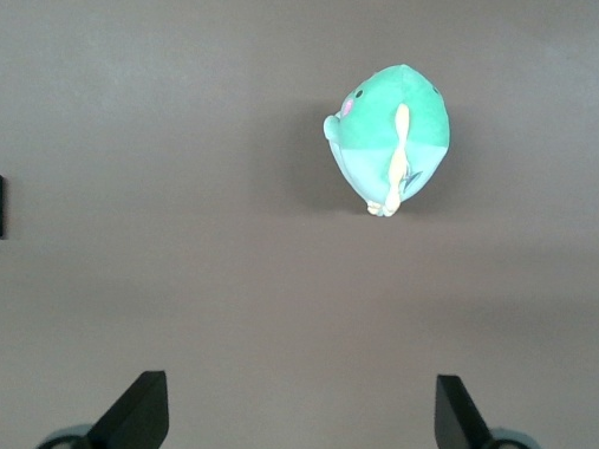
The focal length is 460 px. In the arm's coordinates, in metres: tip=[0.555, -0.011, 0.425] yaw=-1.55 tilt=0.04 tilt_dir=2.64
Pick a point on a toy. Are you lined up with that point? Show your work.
Toy: at (386, 135)
Where the gripper would land: (330, 216)
Gap right in the image: about 0.053 m
Gap up in the image: about 0.096 m
Image right, in the arm's axes = (cos(yaw), sin(yaw)) = (cos(-1.55), sin(-1.55)) = (0.021, -1.000)
Image up, in the arm's axes = (-sin(yaw), cos(yaw)) = (1.000, 0.021)
Move = gap right * image right + gap up * image up = 0.053 * (0.021, -1.000) + 0.096 * (1.000, 0.021) = (0.097, -0.051) m
New position = tip + move = (0.555, -0.011) + (0.097, -0.051) = (0.652, -0.062) m
Distance to move = sqrt(0.097^2 + (-0.051)^2) = 0.110 m
Lined up (within 0.02 m)? 0.110 >= 0.02, so no
